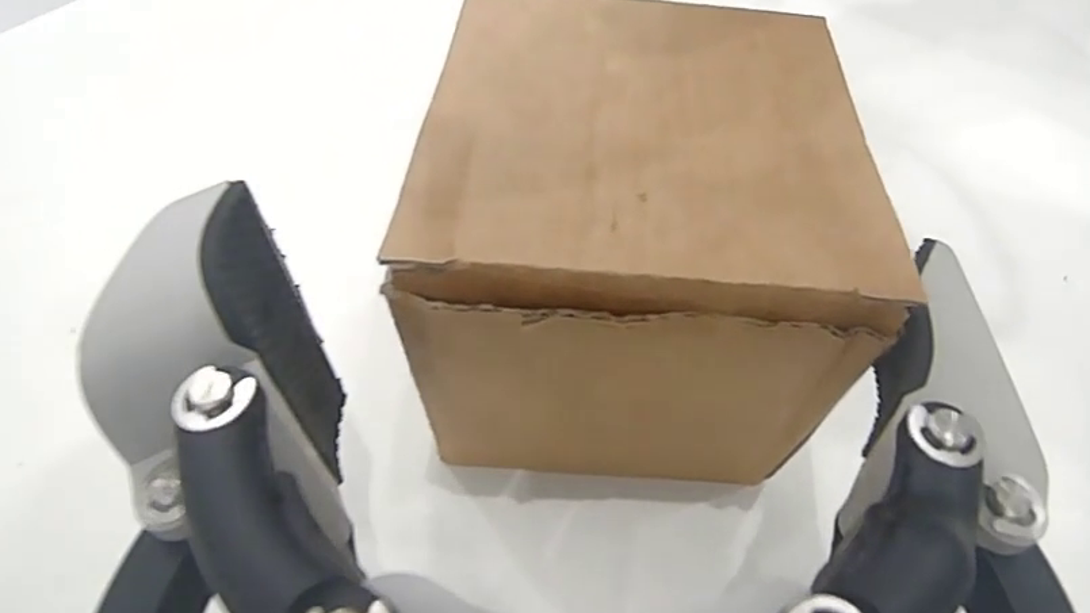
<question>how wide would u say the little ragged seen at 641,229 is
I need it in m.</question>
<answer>Best guess: 0.079 m.</answer>
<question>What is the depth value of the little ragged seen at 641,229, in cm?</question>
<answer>The camera is 9.9 cm from the little ragged seen at 641,229.</answer>
